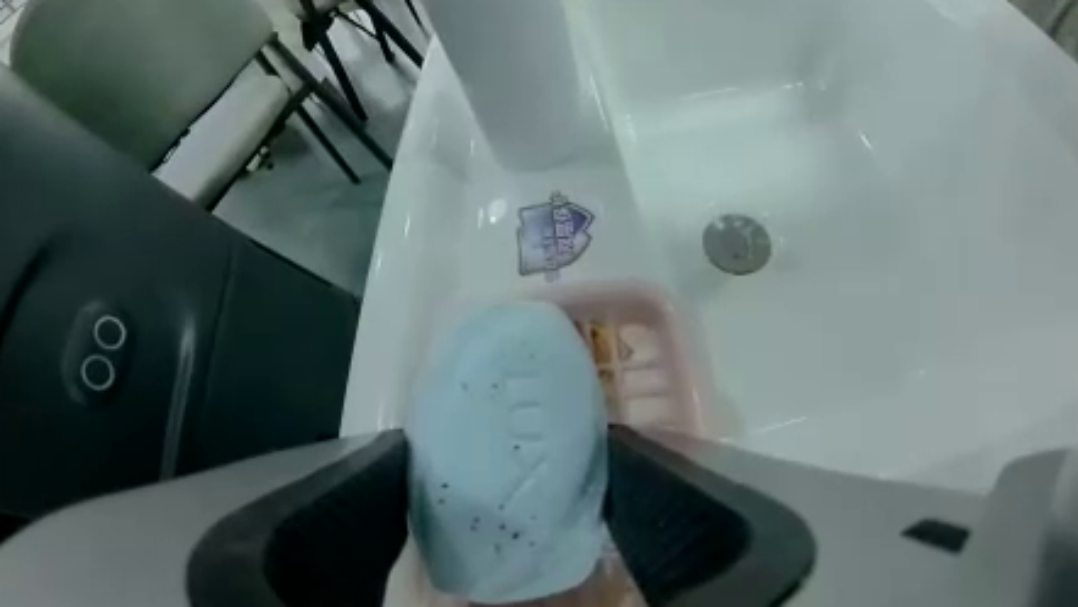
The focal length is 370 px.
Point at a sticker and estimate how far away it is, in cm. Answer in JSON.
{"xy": [554, 232], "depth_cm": 16.0}
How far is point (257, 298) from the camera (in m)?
0.277
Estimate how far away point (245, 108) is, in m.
0.583
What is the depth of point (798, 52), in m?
0.286
